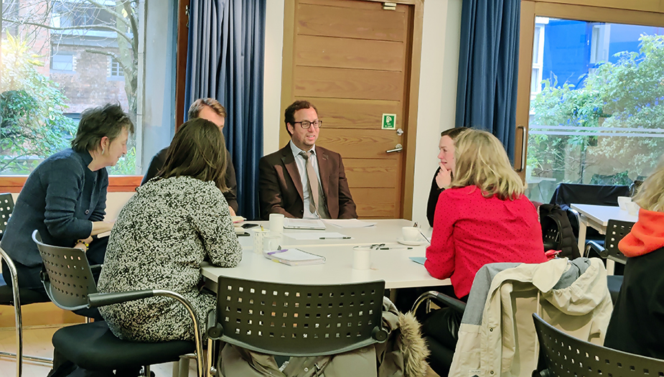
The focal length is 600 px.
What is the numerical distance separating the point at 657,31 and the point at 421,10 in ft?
7.55

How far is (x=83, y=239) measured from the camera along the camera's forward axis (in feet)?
9.22

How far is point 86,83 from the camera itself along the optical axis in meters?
4.04

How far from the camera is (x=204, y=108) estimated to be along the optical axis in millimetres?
3742

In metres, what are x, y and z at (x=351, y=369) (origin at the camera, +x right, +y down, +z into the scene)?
(0.06, 0.55, 1.82)

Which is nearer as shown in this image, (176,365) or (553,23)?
(176,365)

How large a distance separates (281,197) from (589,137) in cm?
306

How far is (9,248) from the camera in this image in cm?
261

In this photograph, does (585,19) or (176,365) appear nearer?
(176,365)

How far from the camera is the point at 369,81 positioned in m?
4.71

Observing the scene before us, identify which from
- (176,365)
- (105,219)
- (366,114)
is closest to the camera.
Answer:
(176,365)

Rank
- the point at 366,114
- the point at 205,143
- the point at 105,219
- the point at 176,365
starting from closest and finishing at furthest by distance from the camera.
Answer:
1. the point at 205,143
2. the point at 176,365
3. the point at 105,219
4. the point at 366,114

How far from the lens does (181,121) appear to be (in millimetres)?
4258

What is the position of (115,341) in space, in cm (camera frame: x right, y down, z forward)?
(-73, 51, 201)

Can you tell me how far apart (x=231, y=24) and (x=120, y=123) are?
62.1 inches

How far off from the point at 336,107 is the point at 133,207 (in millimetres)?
2789

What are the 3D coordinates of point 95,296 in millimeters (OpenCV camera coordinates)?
(-731, 332, 1845)

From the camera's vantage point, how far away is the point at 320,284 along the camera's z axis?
171cm

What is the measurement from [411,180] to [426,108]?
0.60 meters

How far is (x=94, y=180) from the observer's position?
2859 millimetres

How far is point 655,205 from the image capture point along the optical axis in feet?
5.23

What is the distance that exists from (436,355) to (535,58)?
373 centimetres

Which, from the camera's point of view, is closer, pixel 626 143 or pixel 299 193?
pixel 299 193
